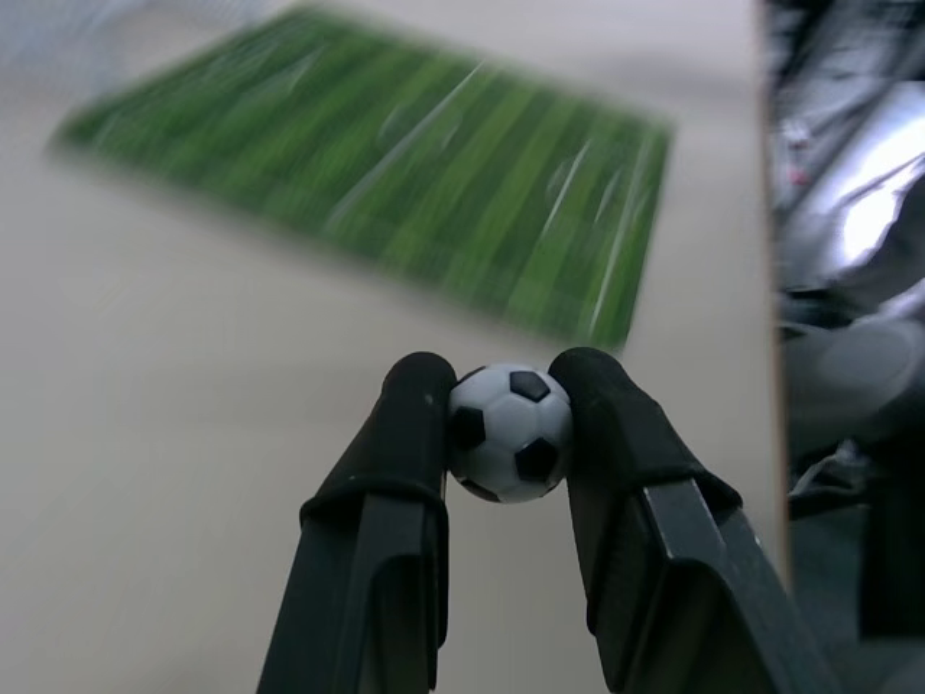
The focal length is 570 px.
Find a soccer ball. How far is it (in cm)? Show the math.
Location: (509, 408)
Edge pixels: (510, 365), (510, 502)
Apparent size = 502 - 365 = 137 px
True size: about 2.1 cm
Depth = focal length * true size / apparent size = 570 * 2.1 / 137 = 8.7 cm
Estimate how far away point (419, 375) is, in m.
0.085
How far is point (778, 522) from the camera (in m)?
0.165
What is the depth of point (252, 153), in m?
0.246
